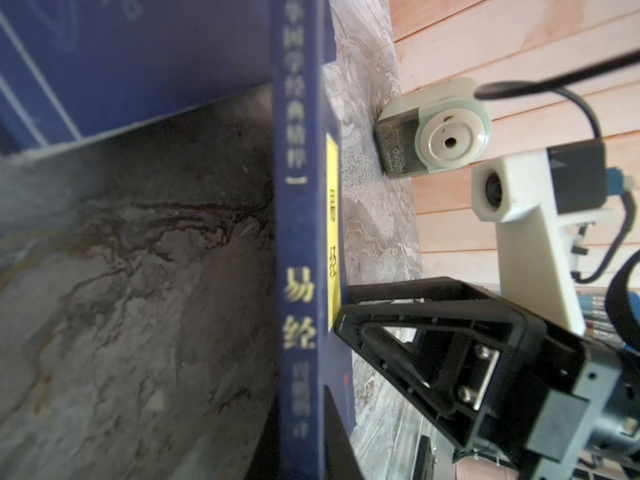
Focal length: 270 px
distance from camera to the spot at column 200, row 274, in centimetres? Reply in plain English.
In this image, the depth of the spot at column 200, row 274 is roughly 9.3 cm.
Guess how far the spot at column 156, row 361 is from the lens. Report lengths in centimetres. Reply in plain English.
The spot at column 156, row 361 lies at roughly 7.9 cm from the camera.
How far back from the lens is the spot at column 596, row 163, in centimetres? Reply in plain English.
The z-distance from the camera to the spot at column 596, row 163 is 13.0 cm.
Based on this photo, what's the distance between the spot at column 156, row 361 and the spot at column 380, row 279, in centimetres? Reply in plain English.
The Euclidean distance from the spot at column 156, row 361 to the spot at column 380, row 279 measures 21.0 cm.
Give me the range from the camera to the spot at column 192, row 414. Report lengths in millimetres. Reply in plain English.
From the viewpoint of this photo, the spot at column 192, row 414 is 89 mm away.
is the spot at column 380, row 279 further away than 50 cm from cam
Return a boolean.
false
